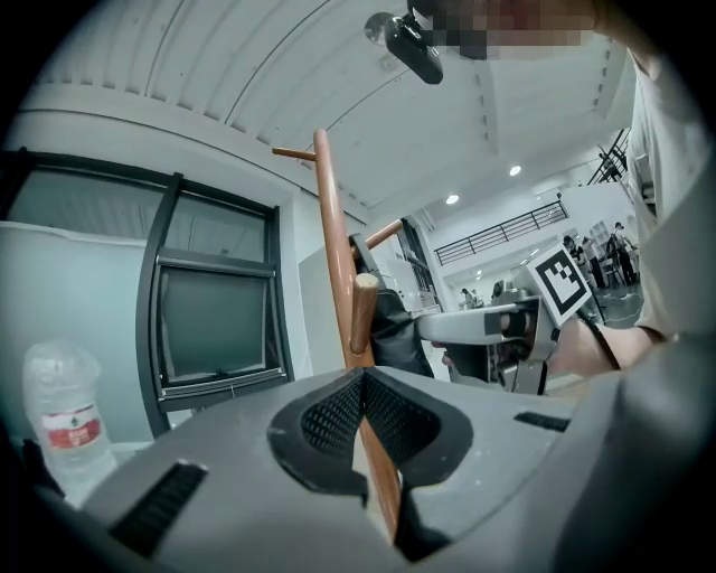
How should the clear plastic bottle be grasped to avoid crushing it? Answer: Gently, with light pressure.
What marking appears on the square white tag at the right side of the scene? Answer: The tag bears a black and white block pattern resembling a fiducial marker.
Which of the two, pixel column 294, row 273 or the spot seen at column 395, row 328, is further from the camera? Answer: pixel column 294, row 273
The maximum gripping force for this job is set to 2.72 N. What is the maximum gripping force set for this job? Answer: 2.72 N
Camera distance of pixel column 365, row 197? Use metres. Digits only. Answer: 2.13
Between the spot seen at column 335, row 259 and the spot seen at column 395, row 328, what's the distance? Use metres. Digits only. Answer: 0.10
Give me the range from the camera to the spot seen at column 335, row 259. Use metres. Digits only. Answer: 0.19
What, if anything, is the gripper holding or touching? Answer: The gripper's jaws are closed around a brown wooden pole with short pegs.
